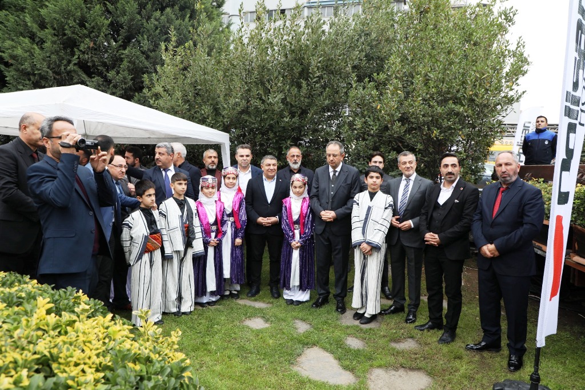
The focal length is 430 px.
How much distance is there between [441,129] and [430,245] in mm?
2807

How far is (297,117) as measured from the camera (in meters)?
7.57

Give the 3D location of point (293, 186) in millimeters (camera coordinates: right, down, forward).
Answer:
(12, -112, 5816)

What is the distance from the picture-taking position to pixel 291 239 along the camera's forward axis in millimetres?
5773

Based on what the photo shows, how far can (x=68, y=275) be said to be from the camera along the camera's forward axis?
3.30 metres

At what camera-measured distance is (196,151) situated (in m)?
10.0

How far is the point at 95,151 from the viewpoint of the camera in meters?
3.30

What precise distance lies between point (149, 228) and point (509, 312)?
382cm

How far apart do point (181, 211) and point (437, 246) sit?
303 centimetres

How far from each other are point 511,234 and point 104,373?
360cm

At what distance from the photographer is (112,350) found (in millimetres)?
1773

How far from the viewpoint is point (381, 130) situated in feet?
24.1

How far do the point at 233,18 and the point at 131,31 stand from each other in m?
21.4

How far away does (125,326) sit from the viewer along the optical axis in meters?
2.10

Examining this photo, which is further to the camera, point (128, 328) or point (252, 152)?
point (252, 152)

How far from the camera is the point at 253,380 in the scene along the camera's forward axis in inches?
145

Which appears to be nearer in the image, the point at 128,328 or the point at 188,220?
the point at 128,328

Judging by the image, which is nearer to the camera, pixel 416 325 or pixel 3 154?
pixel 3 154

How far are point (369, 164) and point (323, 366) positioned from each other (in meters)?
2.99

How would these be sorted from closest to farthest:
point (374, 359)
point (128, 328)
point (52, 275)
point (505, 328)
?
point (128, 328)
point (52, 275)
point (374, 359)
point (505, 328)

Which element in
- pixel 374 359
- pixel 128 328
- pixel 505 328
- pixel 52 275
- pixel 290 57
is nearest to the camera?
pixel 128 328

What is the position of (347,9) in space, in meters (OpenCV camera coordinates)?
(1.09, -3.68, 8.54)

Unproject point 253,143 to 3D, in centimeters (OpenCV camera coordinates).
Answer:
(-74, -98, 824)
